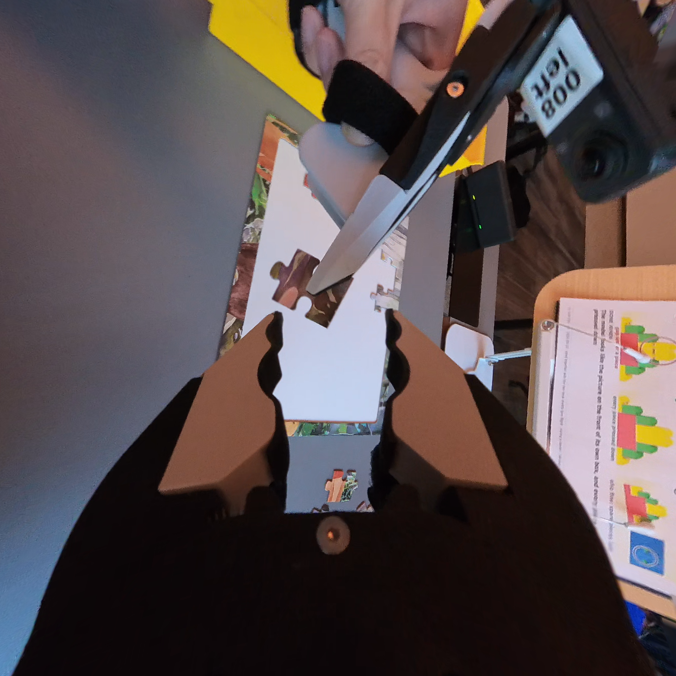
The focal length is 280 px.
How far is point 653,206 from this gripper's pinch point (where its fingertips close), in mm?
6959

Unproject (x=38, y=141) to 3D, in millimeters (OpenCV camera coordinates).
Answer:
(-186, -122, 176)

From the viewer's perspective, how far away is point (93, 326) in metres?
0.190

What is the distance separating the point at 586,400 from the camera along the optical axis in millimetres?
315

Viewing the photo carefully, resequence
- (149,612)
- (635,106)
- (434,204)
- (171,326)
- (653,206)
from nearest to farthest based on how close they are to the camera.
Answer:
(149,612) < (635,106) < (171,326) < (434,204) < (653,206)

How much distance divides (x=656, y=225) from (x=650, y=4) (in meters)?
4.426

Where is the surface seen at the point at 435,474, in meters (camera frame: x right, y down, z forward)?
(0.022, 0.031, 0.064)

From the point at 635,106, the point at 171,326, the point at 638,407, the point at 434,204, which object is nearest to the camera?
the point at 635,106

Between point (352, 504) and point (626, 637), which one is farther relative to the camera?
point (352, 504)

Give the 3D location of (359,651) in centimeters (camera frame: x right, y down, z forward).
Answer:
(0.3, 4.2, 3.8)

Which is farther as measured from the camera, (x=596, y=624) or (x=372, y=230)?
(x=372, y=230)

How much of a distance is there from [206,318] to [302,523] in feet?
0.704

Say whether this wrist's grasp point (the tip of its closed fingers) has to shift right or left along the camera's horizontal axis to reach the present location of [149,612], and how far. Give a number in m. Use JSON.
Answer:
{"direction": "left", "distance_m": 0.026}

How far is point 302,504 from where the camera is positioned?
287 millimetres

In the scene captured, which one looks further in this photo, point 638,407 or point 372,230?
point 638,407

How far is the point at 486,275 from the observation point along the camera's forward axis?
543mm

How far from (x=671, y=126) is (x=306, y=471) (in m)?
0.331

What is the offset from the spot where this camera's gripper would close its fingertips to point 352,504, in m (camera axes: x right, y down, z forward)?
(0.018, 0.205, 0.174)

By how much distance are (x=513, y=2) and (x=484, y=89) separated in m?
0.027

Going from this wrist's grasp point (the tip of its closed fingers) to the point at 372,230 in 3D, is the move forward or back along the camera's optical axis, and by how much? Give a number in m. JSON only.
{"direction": "back", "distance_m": 0.023}

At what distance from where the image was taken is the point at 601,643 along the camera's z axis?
1.63 inches

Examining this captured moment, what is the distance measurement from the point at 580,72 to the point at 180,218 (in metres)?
0.253

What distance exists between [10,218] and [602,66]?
1.026 feet

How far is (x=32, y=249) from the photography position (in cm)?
17.3

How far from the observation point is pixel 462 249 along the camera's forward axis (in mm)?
489

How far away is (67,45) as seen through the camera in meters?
0.184

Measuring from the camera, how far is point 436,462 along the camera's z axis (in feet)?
0.216
